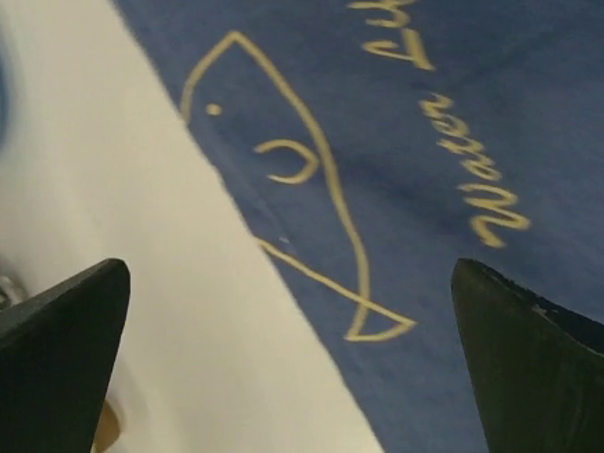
Please identify which of point column 214, row 405 and point column 350, row 160 is nearest the camera.
point column 350, row 160

does point column 13, row 332 sit further than 4.1 cm away from the lens
Write 1 for yes and 0 for no.
1

Give me the range from the camera to point column 245, row 449.
about 47.5 cm

How far away from the viewer does point column 488, row 232 sit?
about 28.7 cm

Need the farther of point column 551, row 47 and point column 252, row 381 from the camera.
point column 252, row 381

